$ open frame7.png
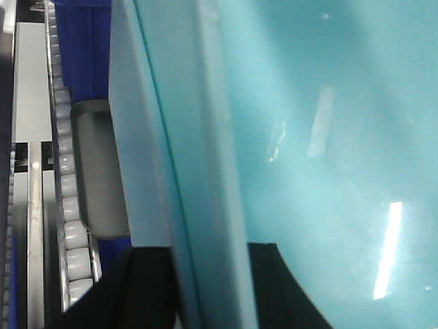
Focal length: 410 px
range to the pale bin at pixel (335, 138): 22 cm
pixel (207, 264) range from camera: 9 cm
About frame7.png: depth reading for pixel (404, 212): 22 cm
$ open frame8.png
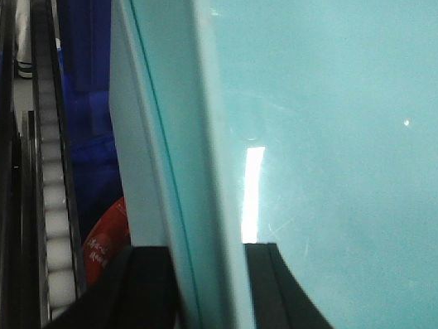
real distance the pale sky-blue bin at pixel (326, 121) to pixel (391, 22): 7 cm
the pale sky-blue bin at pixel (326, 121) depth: 22 cm
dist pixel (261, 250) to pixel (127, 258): 3 cm
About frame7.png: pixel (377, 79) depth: 23 cm
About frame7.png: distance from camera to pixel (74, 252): 45 cm
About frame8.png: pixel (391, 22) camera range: 24 cm
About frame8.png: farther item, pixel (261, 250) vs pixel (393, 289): pixel (393, 289)
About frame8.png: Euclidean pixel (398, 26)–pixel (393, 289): 15 cm
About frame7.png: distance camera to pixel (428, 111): 23 cm
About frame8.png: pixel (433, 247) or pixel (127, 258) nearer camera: pixel (127, 258)
